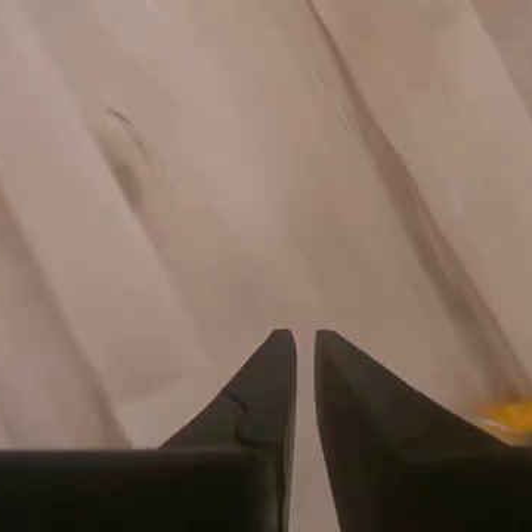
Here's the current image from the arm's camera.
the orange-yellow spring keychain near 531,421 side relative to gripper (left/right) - right
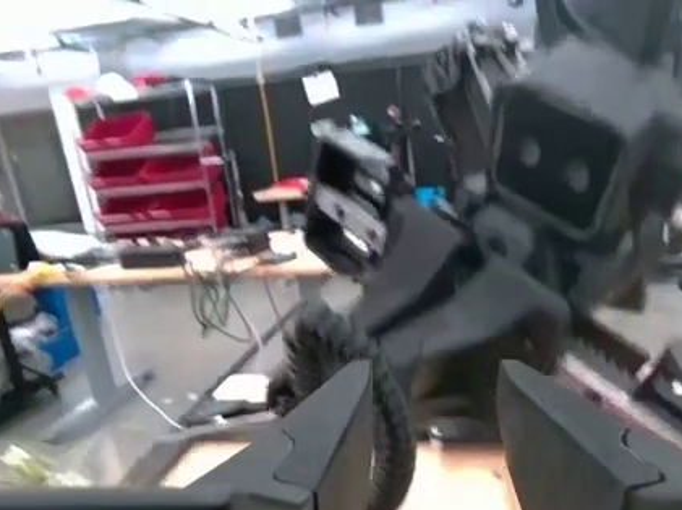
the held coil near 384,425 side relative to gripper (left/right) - left
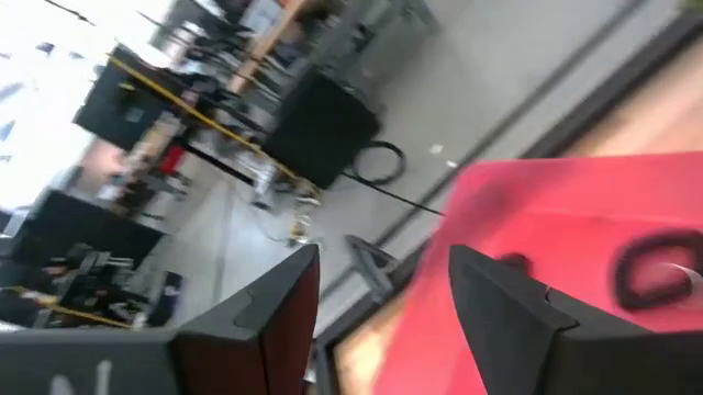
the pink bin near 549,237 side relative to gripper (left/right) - right
